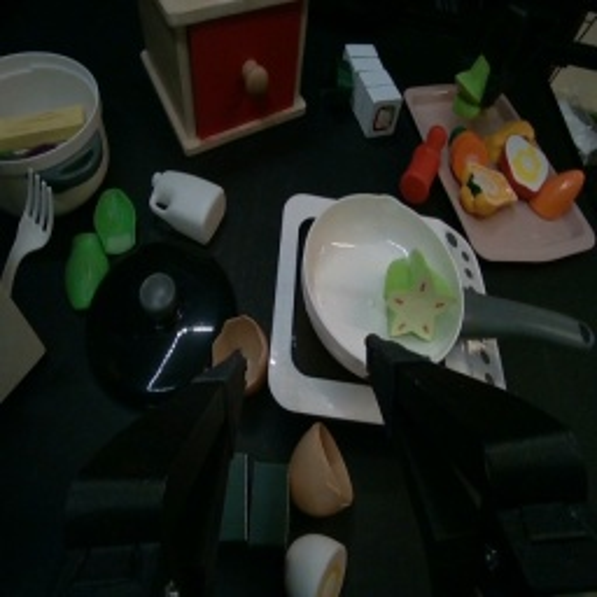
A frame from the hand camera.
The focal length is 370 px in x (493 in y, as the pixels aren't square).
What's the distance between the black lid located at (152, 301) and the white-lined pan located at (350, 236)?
17.6 cm
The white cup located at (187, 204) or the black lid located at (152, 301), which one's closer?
the black lid
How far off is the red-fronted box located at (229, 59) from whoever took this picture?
37.4 cm
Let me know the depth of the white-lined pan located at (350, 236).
33.5 cm
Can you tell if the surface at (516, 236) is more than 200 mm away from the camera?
yes
